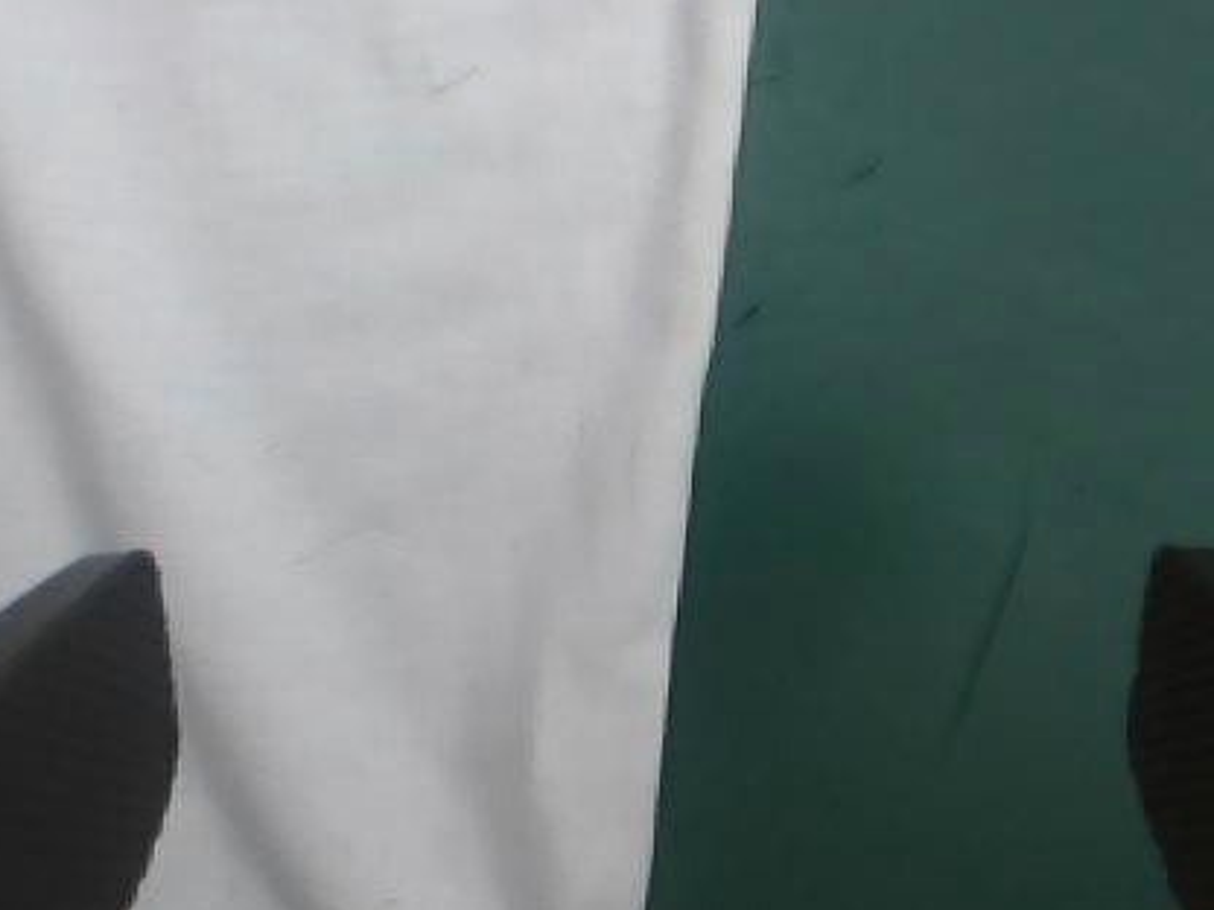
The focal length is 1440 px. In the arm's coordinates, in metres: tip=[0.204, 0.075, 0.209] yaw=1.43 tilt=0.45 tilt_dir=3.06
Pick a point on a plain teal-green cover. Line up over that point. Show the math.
Plain teal-green cover: at (1151, 182)
Going straight down, the gripper lands at: (651, 522)
Gap right in the picture ≈ 0.087 m
Gap up in the picture ≈ 0.061 m
Picture right, in the arm's axes = (cos(yaw), sin(yaw)) = (cos(1.43), sin(1.43)) = (0.140, 0.990)
Picture up, in the arm's axes = (-sin(yaw), cos(yaw)) = (-0.990, 0.140)
Move = gap right × picture right + gap up × picture up = 0.087 × (0.140, 0.990) + 0.061 × (-0.990, 0.140) = (-0.048, 0.095) m
Goal = tip + move = (0.204, 0.075) + (-0.048, 0.095) = (0.156, 0.170) m
Distance to move = √((-0.048)² + 0.095²) = 0.106 m
Already lined up (within 0.02 m)? 0.106 ≥ 0.02, so no
